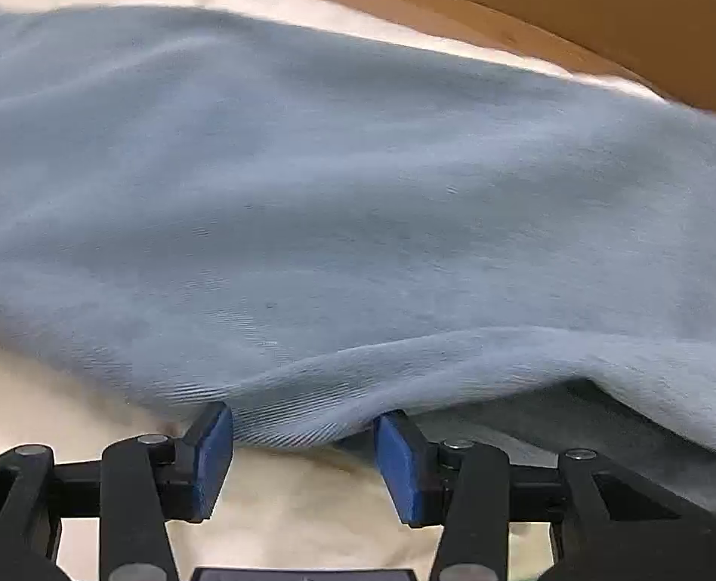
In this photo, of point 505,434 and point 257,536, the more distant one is point 257,536.
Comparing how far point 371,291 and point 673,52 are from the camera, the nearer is point 371,291.
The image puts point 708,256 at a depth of 0.22 m.
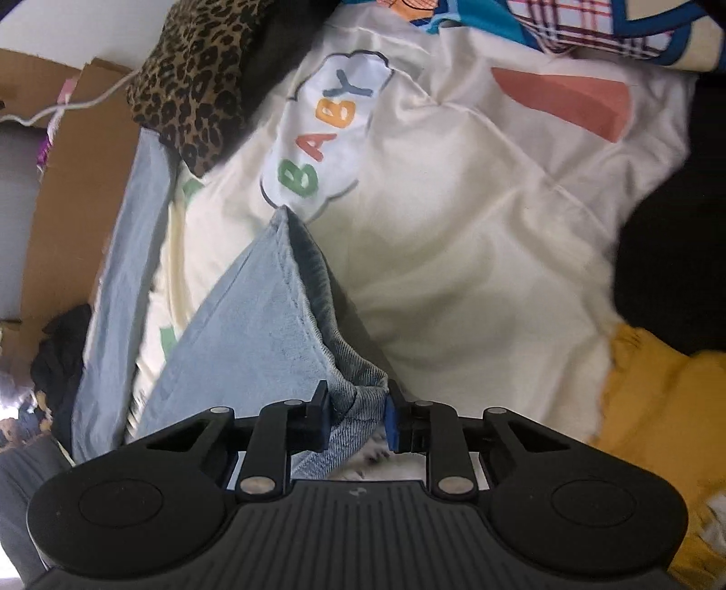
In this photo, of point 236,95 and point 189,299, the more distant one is point 189,299.
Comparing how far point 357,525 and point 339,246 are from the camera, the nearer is point 357,525.
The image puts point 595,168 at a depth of 0.15 m.
